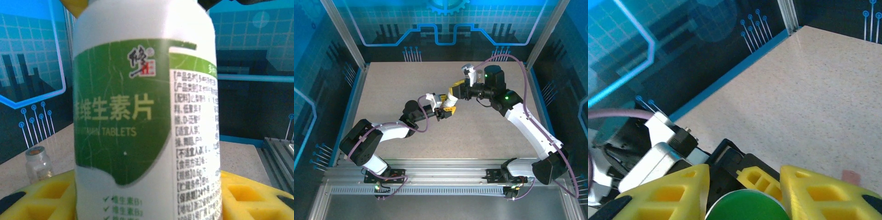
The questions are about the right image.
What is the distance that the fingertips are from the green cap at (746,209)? Right now, the green cap at (746,209) is 16 mm from the gripper tips.
